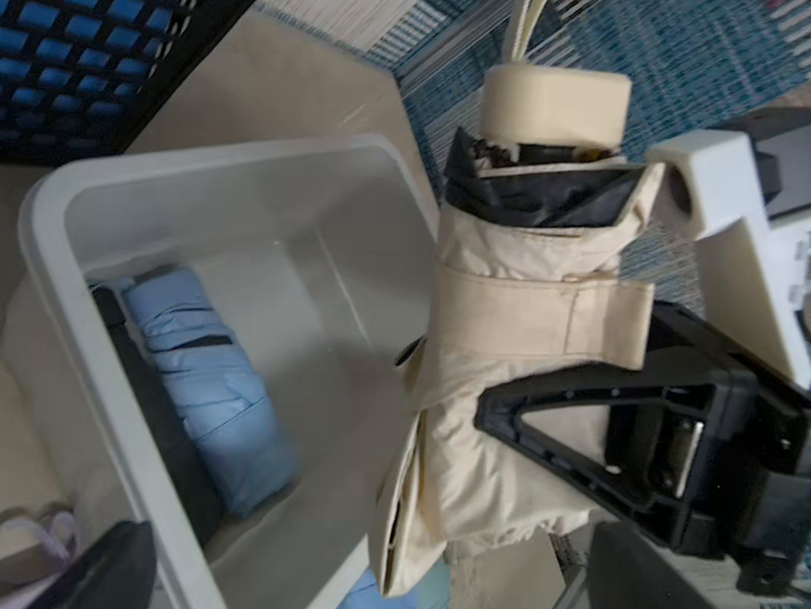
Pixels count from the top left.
If the blue umbrella at pixel 205,383 is the target, which direction of camera turn would worsen the aim, left or right? -> right
Is a small rightward camera yaw a good way to centre the pale grey storage box at pixel 45,255? -> no
For someone standing behind the camera and looking the same way, is the pale grey storage box at pixel 45,255 to their left or right? -> left
Suppose wrapping paper unrolled sideways across the frame reached the blue umbrella at pixel 205,383 first and the folded cream umbrella at pixel 525,319 second. Which edge, left or right, did it start at? -> left
If the two objects were slid sideways until they lined up along the camera's line of sight, which would block the other from view, the folded cream umbrella at pixel 525,319 or the blue umbrella at pixel 205,383? -> the folded cream umbrella
Which way, left or right, would I slide the gripper in a photo edit to move it away from the folded cream umbrella at pixel 525,319? -> left
